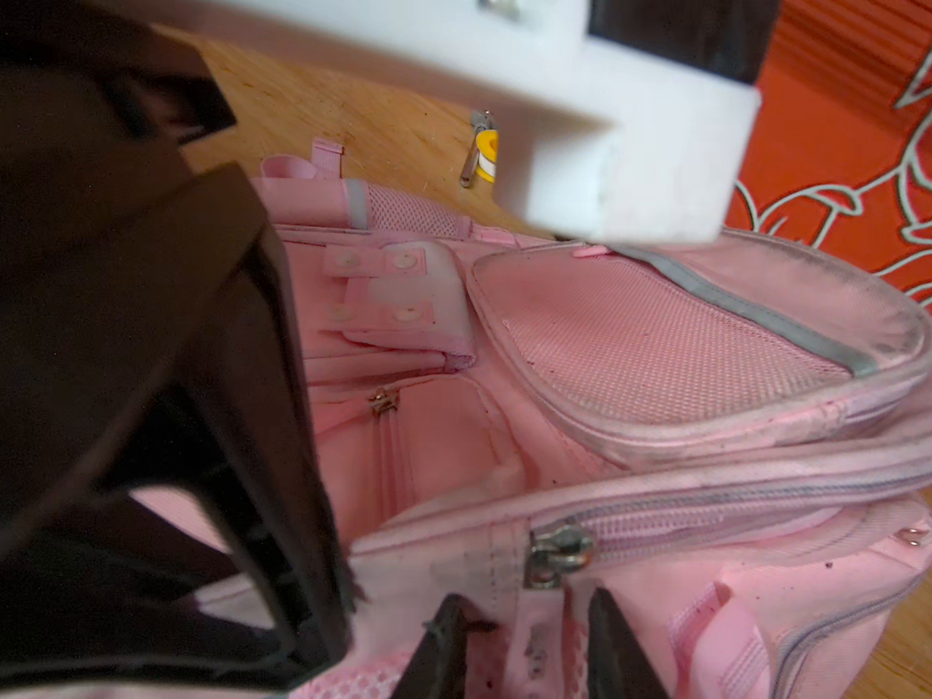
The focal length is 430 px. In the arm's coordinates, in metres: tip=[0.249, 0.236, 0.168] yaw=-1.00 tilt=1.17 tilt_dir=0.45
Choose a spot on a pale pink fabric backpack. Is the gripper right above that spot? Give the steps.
Pale pink fabric backpack: at (670, 426)
Going straight down, the gripper lands at: (522, 611)
Offset right in the picture ≈ 0.040 m
Offset up in the picture ≈ 0.044 m
Picture right, in the arm's axes = (cos(yaw), sin(yaw)) = (cos(-1.00), sin(-1.00)) = (0.540, -0.841)
Picture up, in the arm's axes = (-sin(yaw), cos(yaw)) = (0.841, 0.540)
Move = offset right × picture right + offset up × picture up = 0.040 × (0.540, -0.841) + 0.044 × (0.841, 0.540) = (0.059, -0.010) m
Target = tip + move = (0.249, 0.236) + (0.059, -0.010) = (0.308, 0.226) m
Length of the move = √(0.059² + (-0.010)²) = 0.060 m
Lined up (within 0.02 m)? 0.060 ≥ 0.02, so no
